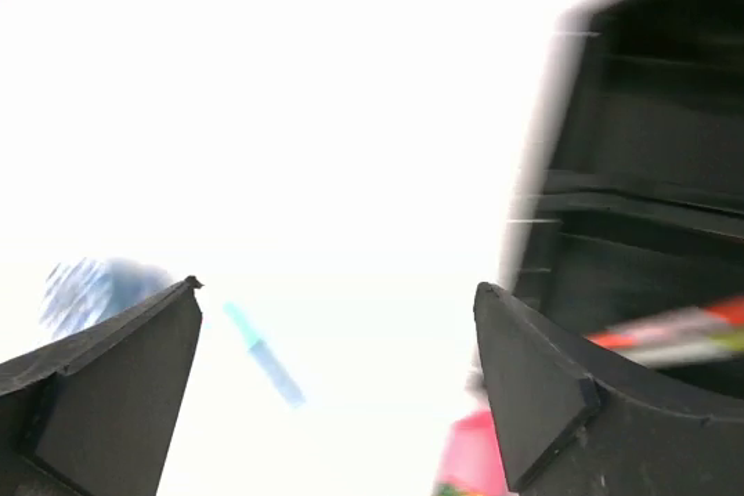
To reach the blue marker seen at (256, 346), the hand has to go left.
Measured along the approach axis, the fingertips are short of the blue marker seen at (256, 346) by 11 centimeters.
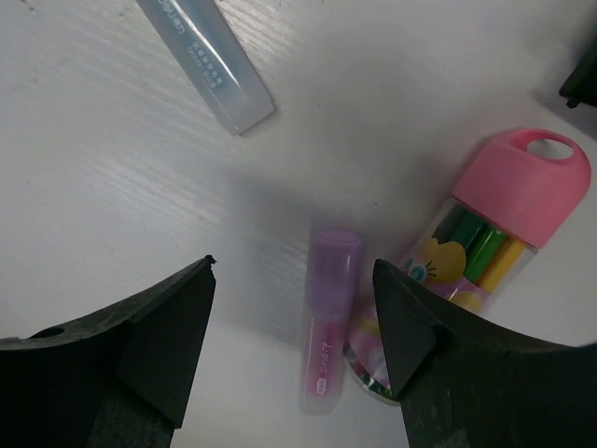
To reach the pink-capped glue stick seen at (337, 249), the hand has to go right.
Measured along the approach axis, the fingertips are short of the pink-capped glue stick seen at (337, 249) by 2 centimeters.
